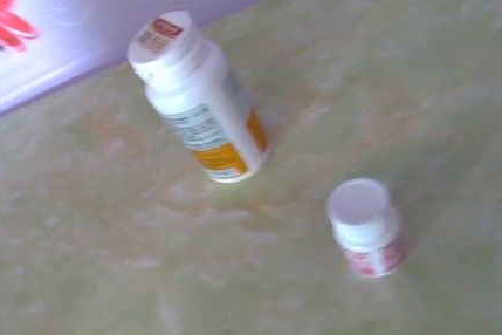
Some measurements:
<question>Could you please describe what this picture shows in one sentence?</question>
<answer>Two white bottles with labels, one larger than the other, stand on a greenish marbled surface, with part of a pale purple object in the top left corner.</answer>
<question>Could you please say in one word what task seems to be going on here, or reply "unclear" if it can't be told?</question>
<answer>Unclear</answer>
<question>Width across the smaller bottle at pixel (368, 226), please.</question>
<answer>2.8 cm</answer>
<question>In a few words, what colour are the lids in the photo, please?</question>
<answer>Both are white.</answer>
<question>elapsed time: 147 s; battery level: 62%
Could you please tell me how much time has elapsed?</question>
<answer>The elapsed time is 147 seconds.</answer>
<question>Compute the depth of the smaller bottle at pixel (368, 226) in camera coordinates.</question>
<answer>19.6 cm</answer>
